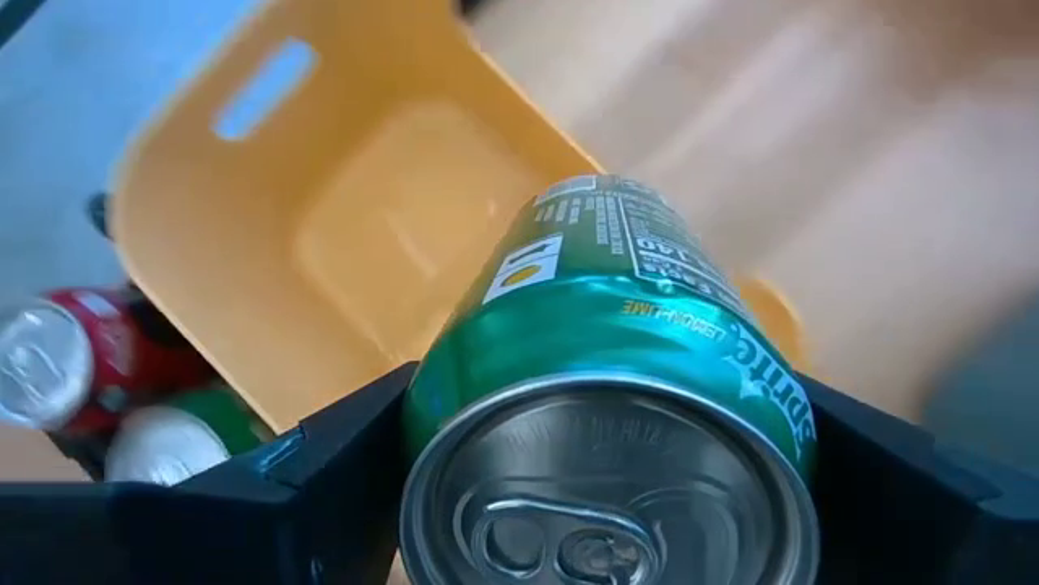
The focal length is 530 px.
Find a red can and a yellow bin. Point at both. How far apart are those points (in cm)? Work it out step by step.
Red can: pixel (94, 355), depth ~ 22.4 cm
Yellow bin: pixel (312, 218), depth ~ 33.3 cm
Gap across the image ~ 9.1 cm
Depth gap = 33.3 - 22.4 = 10.9 cm
Straight-line distance = sqrt(gap across the image**2 + depth gap**2) = sqrt(9.1**2 + 10.9**2) = 14.2 cm
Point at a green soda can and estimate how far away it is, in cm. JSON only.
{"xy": [611, 428], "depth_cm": 6.4}
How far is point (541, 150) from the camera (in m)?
0.30
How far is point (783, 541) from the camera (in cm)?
6.7
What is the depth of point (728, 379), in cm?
6.4
